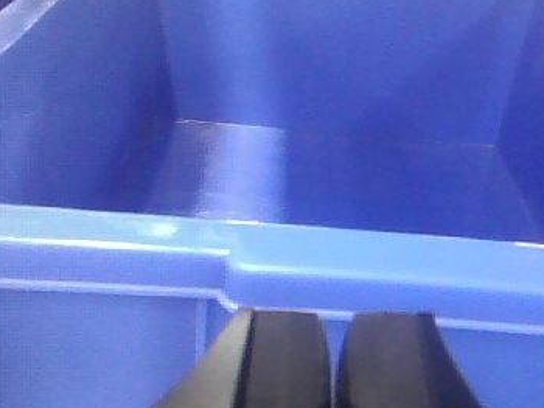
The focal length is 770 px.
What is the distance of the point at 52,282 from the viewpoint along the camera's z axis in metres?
0.206

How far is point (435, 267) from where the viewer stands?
0.207 metres

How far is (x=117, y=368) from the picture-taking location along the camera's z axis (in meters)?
0.229

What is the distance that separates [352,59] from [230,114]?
0.371 ft

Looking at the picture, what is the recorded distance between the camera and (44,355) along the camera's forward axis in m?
0.227

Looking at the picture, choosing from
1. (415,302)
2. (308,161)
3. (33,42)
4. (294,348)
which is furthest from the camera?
(308,161)

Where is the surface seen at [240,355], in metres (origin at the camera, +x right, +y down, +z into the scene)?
(-0.004, 0.020, 0.102)

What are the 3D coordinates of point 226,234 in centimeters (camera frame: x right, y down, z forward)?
(-1.2, 0.8, 21.1)

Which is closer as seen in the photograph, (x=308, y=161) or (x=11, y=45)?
(x=11, y=45)

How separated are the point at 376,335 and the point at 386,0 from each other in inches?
21.39

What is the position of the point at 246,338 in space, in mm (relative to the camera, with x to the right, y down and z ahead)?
(-3, 18, 106)

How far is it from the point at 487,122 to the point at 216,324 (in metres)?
0.485

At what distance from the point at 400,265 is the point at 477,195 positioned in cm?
39.0

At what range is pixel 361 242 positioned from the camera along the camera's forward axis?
0.700 feet

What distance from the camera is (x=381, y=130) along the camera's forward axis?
658mm

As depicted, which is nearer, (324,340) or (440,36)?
(324,340)

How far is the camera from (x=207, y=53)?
628mm

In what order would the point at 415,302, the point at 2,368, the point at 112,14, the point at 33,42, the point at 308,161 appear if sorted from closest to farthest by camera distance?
the point at 415,302 < the point at 2,368 < the point at 33,42 < the point at 112,14 < the point at 308,161

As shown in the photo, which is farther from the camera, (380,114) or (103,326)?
(380,114)

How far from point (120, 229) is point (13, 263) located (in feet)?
0.092

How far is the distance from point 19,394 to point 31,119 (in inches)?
6.09

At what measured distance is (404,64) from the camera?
63.1cm

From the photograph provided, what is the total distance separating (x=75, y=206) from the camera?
43.3cm
